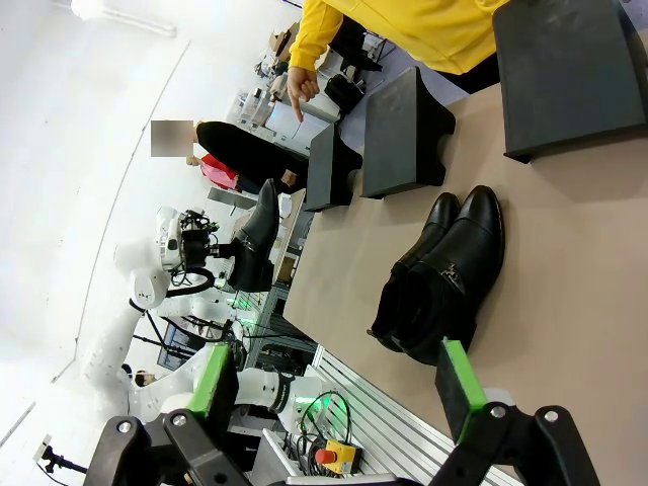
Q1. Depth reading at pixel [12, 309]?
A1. 3698 millimetres

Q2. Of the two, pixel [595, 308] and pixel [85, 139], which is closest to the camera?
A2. Pixel [595, 308]

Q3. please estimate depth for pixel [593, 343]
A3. 303 millimetres

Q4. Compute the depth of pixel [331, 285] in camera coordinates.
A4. 965 millimetres

